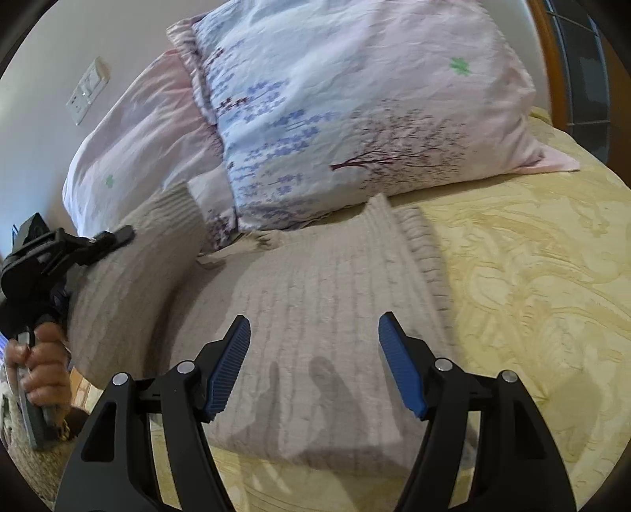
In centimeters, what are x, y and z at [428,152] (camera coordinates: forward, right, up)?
(20.4, 11.1, 10.1)

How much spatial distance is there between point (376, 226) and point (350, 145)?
0.085 m

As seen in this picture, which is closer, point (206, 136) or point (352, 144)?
point (352, 144)

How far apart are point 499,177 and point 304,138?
23.1 cm

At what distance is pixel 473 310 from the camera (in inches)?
5.66

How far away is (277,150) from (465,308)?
9.33 inches

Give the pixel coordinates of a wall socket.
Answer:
(87, 95)

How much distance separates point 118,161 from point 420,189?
451 mm

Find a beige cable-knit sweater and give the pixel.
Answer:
(316, 315)

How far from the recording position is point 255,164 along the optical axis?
0.867 ft

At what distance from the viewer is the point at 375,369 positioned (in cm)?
13.3

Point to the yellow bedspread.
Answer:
[532, 276]

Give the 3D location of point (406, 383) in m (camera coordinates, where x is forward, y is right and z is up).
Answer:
(0.078, 0.034, -0.048)

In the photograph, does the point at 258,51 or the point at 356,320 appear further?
the point at 258,51

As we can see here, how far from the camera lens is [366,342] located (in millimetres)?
148

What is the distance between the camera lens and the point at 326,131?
8.64 inches

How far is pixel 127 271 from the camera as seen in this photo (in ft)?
0.513

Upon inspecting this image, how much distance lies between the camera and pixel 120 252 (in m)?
0.154

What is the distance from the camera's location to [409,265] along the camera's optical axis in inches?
6.69

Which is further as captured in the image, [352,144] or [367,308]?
[352,144]
